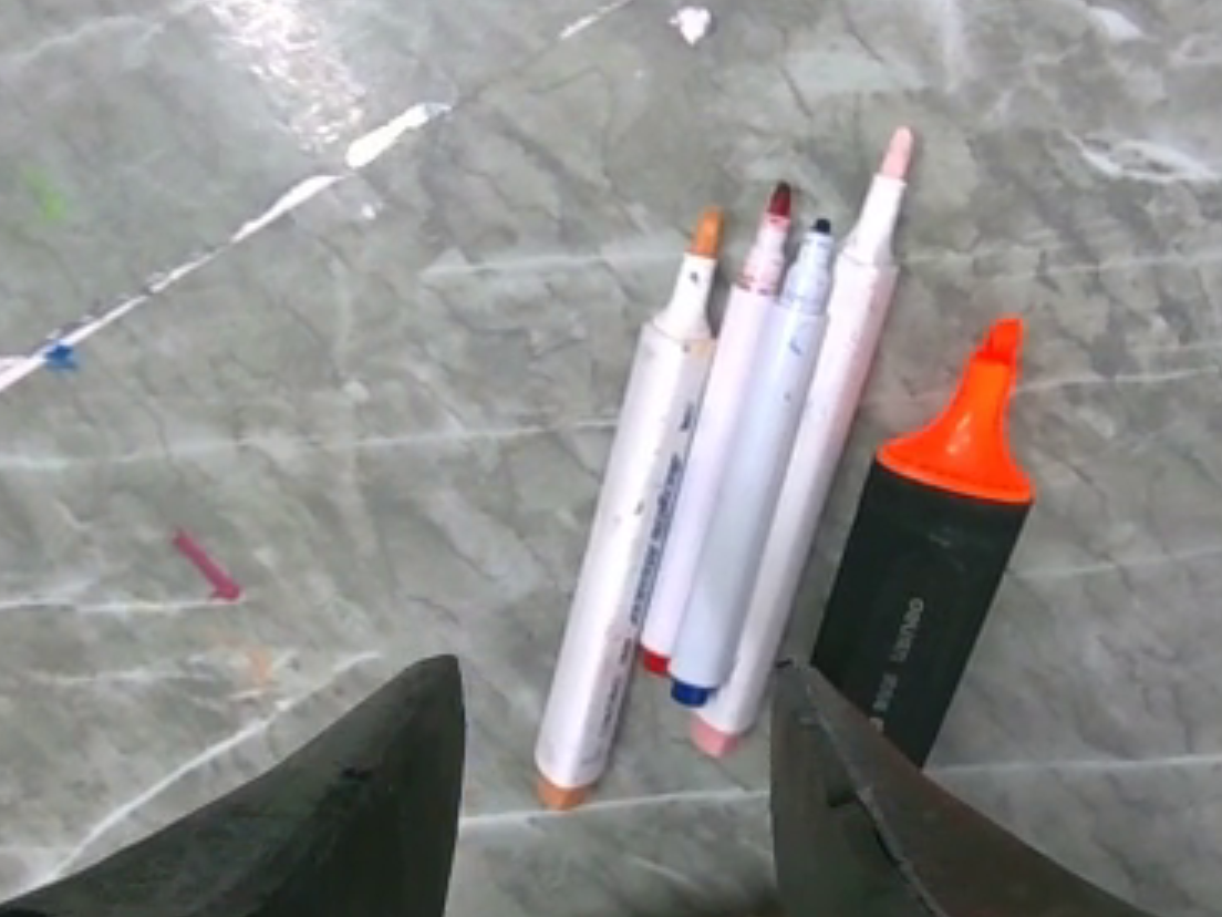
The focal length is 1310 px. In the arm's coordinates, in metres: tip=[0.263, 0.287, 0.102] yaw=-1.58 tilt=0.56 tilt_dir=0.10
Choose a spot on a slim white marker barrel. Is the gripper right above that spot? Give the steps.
Slim white marker barrel: at (649, 453)
Going straight down, the gripper lands at: (661, 496)
Offset right in the picture ≈ -0.002 m
Offset up in the picture ≈ 0.008 m
Picture right, in the arm's axes = (cos(yaw), sin(yaw)) = (cos(-1.58), sin(-1.58)) = (-0.009, -1.000)
Picture up, in the arm's axes = (-sin(yaw), cos(yaw)) = (1.000, -0.009)
Move = offset right × picture right + offset up × picture up = -0.002 × (-0.009, -1.000) + 0.008 × (1.000, -0.009) = (0.008, 0.002) m
Goal = tip + move = (0.263, 0.287) + (0.008, 0.002) = (0.271, 0.289) m
Distance to move = √(0.008² + 0.002²) = 0.008 m
Lined up (within 0.02 m)? 0.008 < 0.02, so yes
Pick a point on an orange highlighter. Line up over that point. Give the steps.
Orange highlighter: at (944, 503)
Going straight down, the gripper lands at: (661, 496)
Offset right in the picture ≈ 0.046 m
Offset up in the picture ≈ 0.001 m
Picture right, in the arm's axes = (cos(yaw), sin(yaw)) = (cos(-1.58), sin(-1.58)) = (-0.009, -1.000)
Picture up, in the arm's axes = (-sin(yaw), cos(yaw)) = (1.000, -0.009)
Move = offset right × picture right + offset up × picture up = 0.046 × (-0.009, -1.000) + 0.001 × (1.000, -0.009) = (0.001, -0.046) m
Goal = tip + move = (0.263, 0.287) + (0.001, -0.046) = (0.264, 0.241) m
Distance to move = √(0.001² + (-0.046)²) = 0.046 m
Lined up already (within 0.02 m)? 0.046 ≥ 0.02, so no
